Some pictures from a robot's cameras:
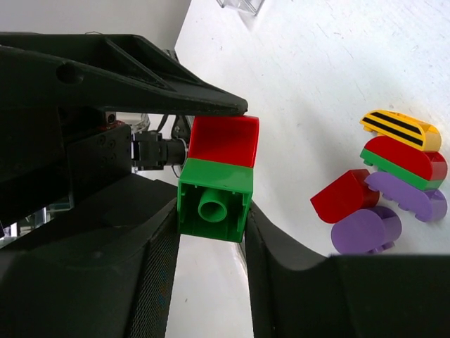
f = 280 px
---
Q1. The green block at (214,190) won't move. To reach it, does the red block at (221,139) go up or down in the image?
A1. down

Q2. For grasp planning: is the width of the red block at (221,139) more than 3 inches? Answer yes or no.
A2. No.

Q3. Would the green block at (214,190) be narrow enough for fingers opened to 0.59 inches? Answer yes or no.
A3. No.

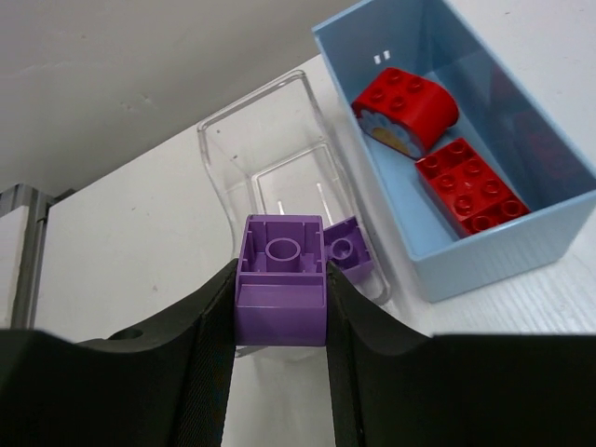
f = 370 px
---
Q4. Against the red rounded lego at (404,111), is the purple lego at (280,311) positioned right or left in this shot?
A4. left

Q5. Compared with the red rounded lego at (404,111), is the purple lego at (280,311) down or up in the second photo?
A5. down

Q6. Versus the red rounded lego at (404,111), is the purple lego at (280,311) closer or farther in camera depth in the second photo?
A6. closer

